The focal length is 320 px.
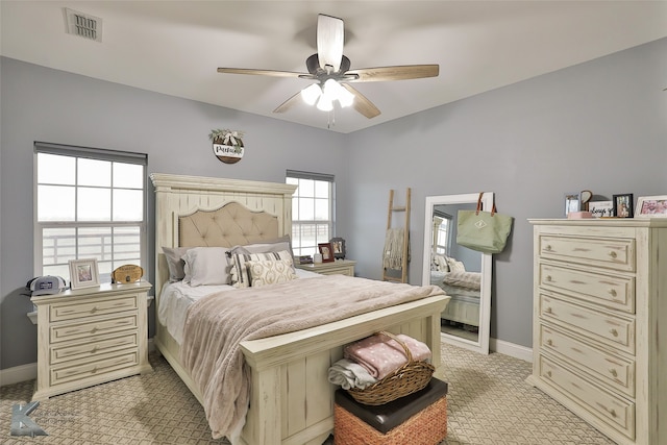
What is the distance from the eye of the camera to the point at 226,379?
59.6 inches

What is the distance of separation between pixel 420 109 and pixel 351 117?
0.85m

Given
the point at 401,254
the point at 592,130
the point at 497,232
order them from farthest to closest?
the point at 401,254
the point at 497,232
the point at 592,130

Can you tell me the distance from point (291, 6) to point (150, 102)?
2.01m

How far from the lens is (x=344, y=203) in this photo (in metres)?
4.87

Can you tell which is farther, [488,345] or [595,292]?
[488,345]

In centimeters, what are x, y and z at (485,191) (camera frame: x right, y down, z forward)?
(158, -33, 332)

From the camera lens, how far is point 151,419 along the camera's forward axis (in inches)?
83.3

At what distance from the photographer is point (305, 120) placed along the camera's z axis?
416 cm

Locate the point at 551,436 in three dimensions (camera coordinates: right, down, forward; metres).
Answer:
(1.34, 1.31, 1.96)

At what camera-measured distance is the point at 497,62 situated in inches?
103

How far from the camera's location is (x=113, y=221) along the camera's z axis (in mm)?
3062

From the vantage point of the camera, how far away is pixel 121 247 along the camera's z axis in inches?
122

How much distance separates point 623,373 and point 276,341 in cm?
205

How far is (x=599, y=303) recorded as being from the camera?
2.05 m

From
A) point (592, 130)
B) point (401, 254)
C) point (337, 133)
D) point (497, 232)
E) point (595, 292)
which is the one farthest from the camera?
point (337, 133)

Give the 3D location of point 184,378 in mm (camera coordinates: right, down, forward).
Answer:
(-1122, 1181, 2406)

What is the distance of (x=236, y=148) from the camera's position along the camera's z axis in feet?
12.1

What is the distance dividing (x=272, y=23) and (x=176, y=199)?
6.42ft

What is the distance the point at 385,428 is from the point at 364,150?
3658 millimetres

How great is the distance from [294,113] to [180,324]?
8.74 ft

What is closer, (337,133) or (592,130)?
(592,130)

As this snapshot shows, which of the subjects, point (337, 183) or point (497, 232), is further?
point (337, 183)
